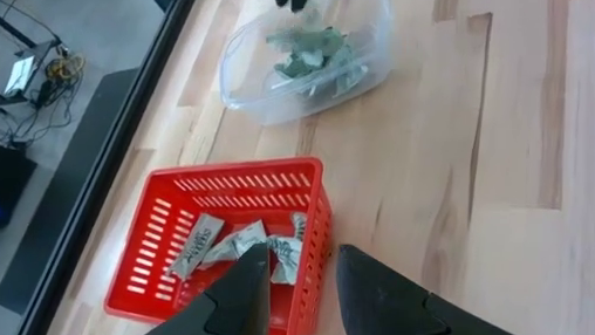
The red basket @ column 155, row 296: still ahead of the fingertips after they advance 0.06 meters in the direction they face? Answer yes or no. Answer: Yes
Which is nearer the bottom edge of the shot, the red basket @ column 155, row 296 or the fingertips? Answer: The red basket @ column 155, row 296
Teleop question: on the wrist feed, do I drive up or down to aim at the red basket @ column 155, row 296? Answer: Down
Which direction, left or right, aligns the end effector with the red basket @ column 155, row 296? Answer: Left
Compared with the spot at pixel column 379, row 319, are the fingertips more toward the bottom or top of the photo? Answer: Top
